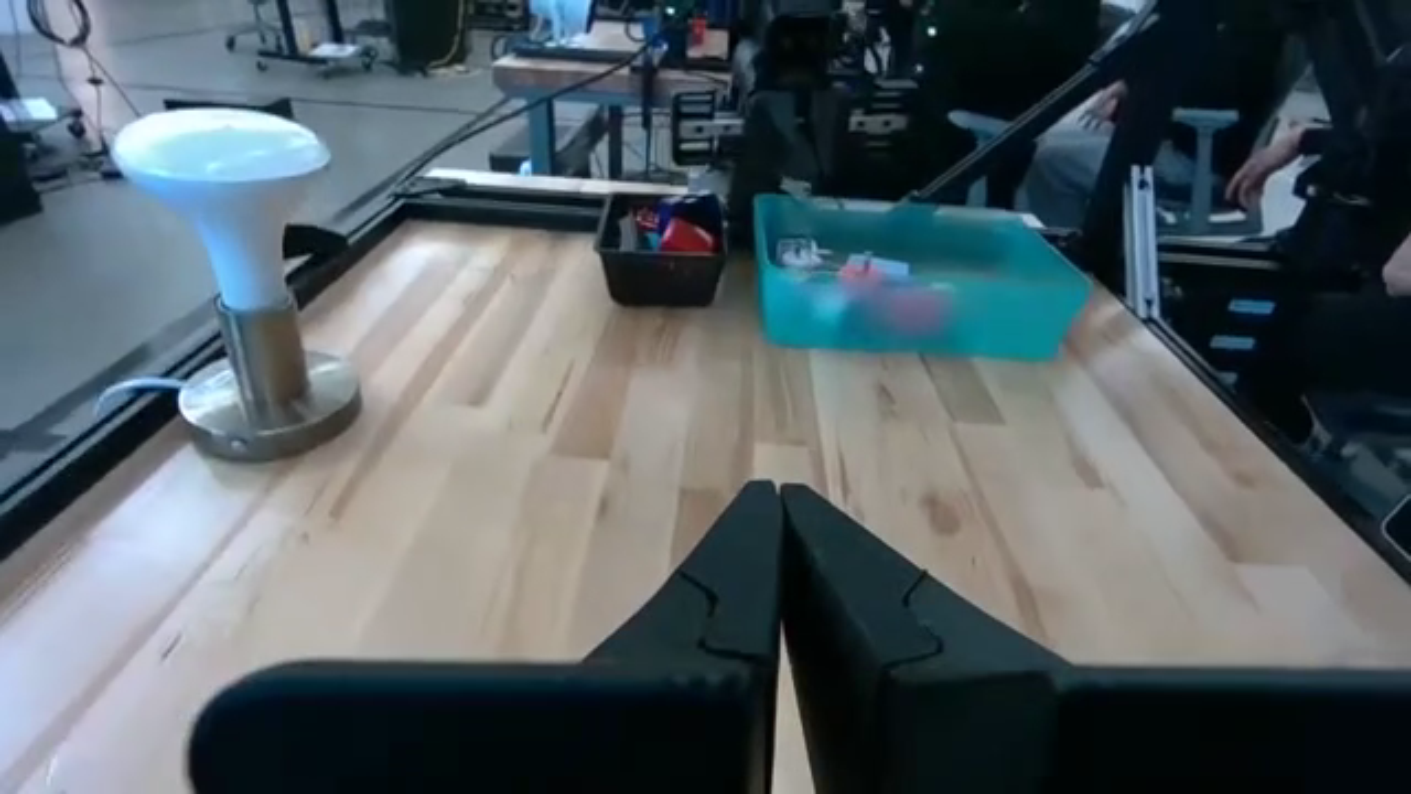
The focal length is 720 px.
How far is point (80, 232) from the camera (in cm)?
272.1
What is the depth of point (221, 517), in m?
0.382
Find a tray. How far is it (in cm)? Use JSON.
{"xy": [968, 309], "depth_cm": 56.7}
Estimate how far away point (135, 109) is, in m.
3.461
